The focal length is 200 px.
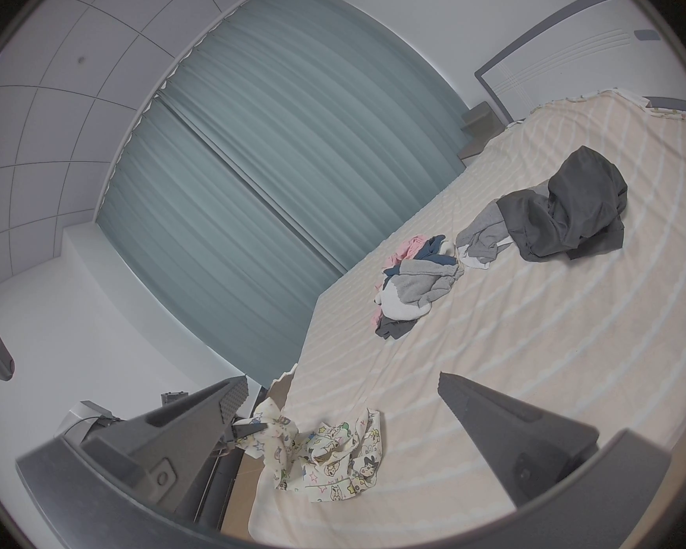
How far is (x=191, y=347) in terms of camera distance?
168.3 cm

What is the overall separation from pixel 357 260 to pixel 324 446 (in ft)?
4.408

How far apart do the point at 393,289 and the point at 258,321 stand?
1576 mm

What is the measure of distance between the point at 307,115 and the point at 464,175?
45.52 inches

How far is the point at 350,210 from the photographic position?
1483 mm

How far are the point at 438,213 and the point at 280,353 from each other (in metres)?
1.858

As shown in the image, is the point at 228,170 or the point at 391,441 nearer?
the point at 391,441

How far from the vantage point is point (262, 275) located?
165.8 centimetres

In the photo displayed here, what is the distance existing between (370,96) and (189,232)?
183.6cm

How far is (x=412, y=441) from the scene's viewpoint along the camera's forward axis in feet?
1.001

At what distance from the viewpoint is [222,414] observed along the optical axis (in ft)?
0.213

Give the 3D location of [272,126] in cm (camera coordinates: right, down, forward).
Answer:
(-51.4, -109.4, 125.9)

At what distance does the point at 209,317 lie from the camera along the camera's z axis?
177.1 centimetres

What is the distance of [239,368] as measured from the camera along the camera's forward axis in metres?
1.983

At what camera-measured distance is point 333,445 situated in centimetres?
37.0

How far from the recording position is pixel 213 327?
5.925ft

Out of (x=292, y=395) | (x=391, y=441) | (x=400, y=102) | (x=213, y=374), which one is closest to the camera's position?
(x=391, y=441)

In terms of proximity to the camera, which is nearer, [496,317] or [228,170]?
[496,317]

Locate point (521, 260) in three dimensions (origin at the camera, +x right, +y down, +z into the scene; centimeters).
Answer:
(43.6, -3.4, 40.0)

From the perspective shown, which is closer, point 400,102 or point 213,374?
point 400,102

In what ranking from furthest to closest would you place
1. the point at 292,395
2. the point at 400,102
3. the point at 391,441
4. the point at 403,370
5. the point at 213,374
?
the point at 213,374, the point at 400,102, the point at 292,395, the point at 403,370, the point at 391,441

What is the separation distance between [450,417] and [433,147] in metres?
1.681

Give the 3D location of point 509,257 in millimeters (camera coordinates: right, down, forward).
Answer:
(433, -46, 442)
